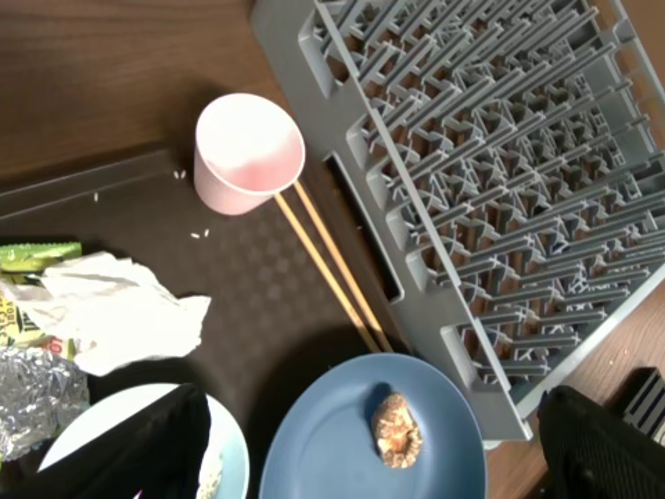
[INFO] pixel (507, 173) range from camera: 53.1 centimetres.
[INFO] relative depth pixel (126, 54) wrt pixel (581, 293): -12.7 centimetres.
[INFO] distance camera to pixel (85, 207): 34.9 centimetres.
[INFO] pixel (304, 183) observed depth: 42.1 centimetres.
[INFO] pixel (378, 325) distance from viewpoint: 41.6 centimetres.
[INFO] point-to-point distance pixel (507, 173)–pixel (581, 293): 17.1 centimetres.
